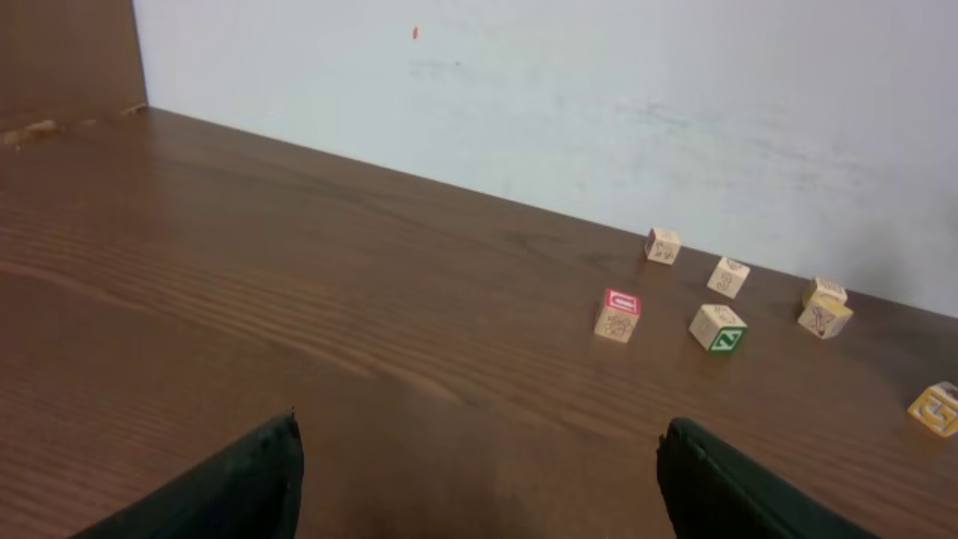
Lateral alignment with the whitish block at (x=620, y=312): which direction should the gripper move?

right

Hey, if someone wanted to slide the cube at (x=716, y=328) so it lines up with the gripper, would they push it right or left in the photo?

left

